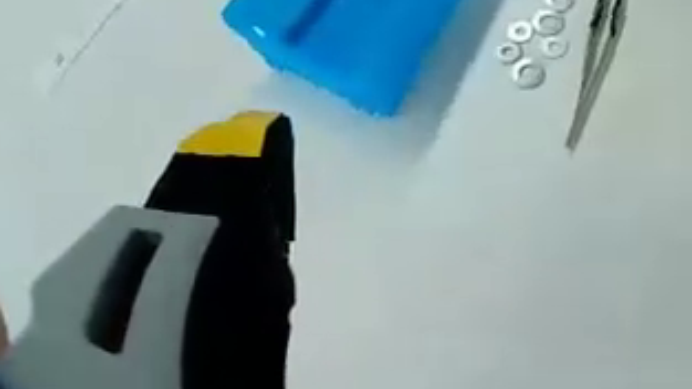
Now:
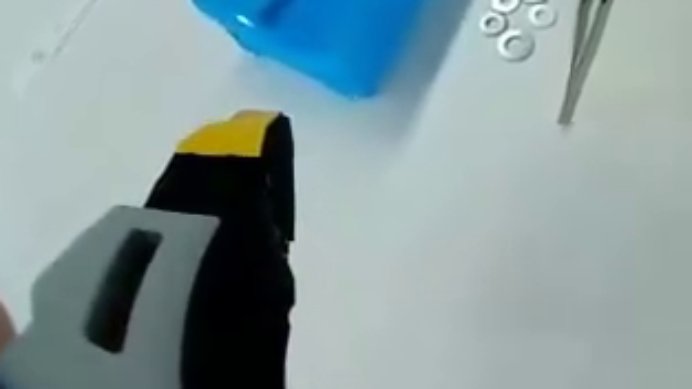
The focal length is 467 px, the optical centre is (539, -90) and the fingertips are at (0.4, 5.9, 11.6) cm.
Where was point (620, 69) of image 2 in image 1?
[627, 98]
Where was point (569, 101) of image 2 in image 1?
[577, 127]
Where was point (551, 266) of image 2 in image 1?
[557, 280]
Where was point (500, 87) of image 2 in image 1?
[513, 112]
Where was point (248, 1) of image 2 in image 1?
[275, 20]
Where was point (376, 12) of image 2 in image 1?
[400, 39]
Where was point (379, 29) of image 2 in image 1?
[400, 53]
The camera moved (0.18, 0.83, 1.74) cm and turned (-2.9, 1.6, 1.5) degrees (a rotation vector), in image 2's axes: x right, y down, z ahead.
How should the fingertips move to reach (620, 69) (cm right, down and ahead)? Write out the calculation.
Same point in image 1: (627, 98)
Lens distortion: too large to triangulate
Depth ≈ 22.5 cm
Right of the camera ≈ 4.1 cm
Down from the camera ≈ 8.1 cm
From the fingertips = (right, down, depth) - fingertips = (4.1, 8.1, 22.5) - (0.4, 5.9, 11.6) = (3.7, 2.2, 10.9) cm
Would closing now pinch that exact spot? no
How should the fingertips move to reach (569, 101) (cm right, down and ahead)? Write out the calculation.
Same point in image 1: (577, 127)
Lens distortion: too large to triangulate
Depth ≈ 21.4 cm
Right of the camera ≈ 1.5 cm
Down from the camera ≈ 9.4 cm
From the fingertips = (right, down, depth) - fingertips = (1.5, 9.4, 21.4) - (0.4, 5.9, 11.6) = (1.1, 3.5, 9.8) cm
Would closing now pinch that exact spot? no
